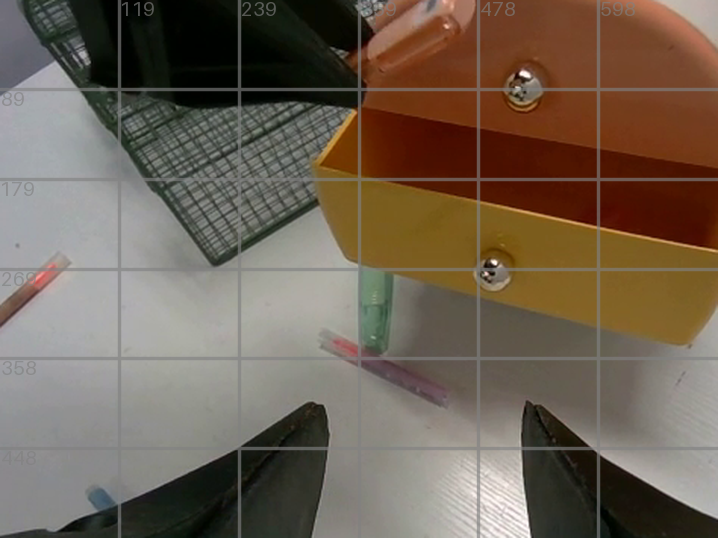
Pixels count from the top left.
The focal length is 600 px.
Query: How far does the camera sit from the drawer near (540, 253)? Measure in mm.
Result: 306 millimetres
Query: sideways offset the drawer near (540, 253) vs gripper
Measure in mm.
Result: Right by 52 millimetres
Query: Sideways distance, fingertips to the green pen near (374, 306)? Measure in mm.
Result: Left by 54 millimetres
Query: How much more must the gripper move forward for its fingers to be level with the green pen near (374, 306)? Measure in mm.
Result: 245 millimetres
